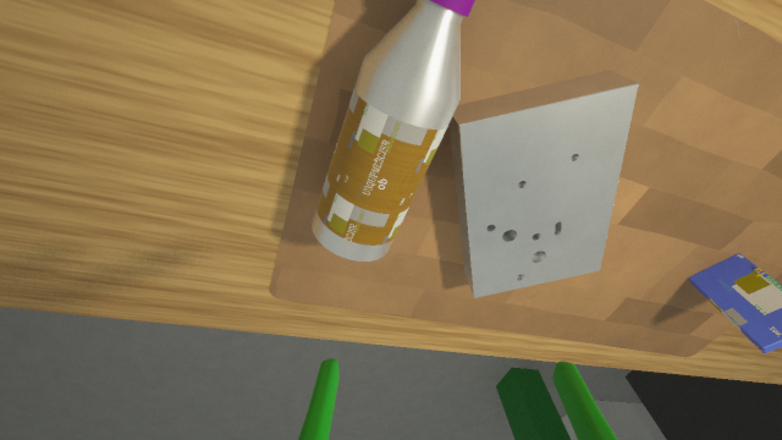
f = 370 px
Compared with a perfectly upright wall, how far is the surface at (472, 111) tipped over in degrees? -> 0
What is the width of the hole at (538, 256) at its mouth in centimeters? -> 1.3
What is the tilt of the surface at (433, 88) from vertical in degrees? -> 62
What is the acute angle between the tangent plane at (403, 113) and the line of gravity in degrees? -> 80
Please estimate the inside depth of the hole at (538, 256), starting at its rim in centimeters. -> 0.8
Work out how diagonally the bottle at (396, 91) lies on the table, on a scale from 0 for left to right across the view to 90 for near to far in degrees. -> 69
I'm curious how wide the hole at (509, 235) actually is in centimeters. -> 1.2
